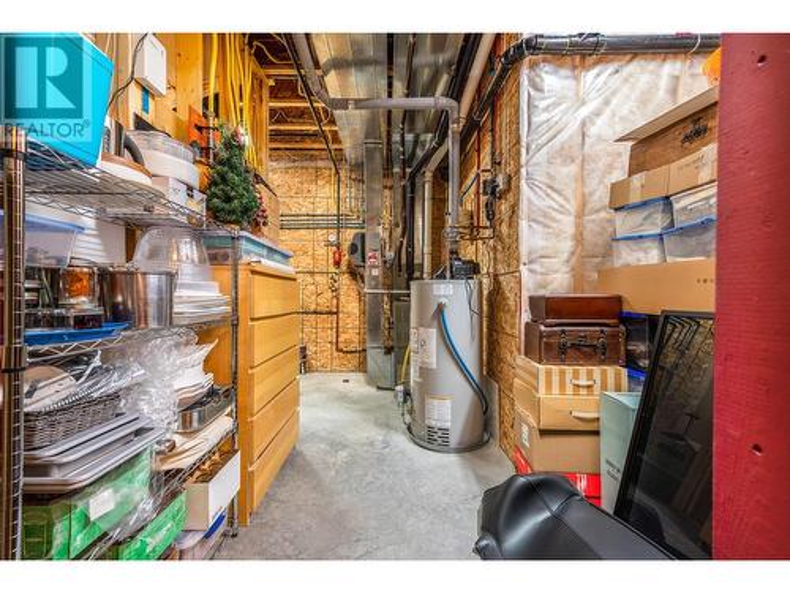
estimated 3D distance, the grey storage bin at (615, 441) to the flexible duct hose at (460, 361):
1.02 m
more remote of the flexible duct hose and the grey storage bin at (615, 441):
The flexible duct hose
